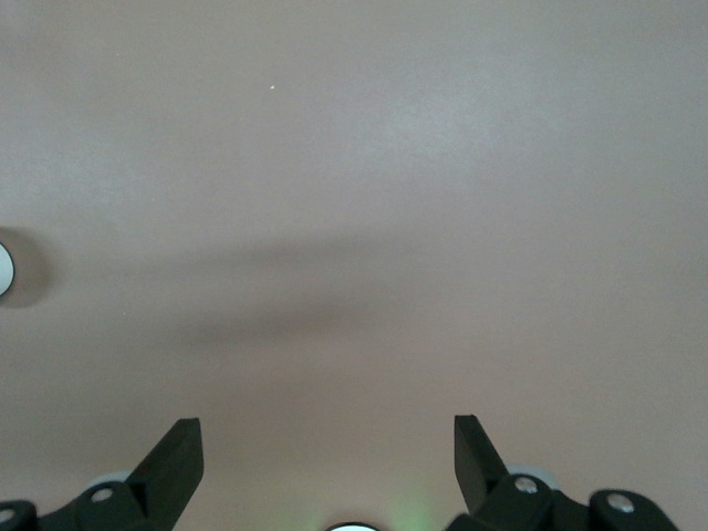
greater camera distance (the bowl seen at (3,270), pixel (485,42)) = The bowl seen at (3,270).
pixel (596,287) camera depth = 60.7 cm.
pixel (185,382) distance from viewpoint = 66.5 cm.
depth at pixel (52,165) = 61.0 cm.
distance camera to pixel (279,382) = 65.7 cm.
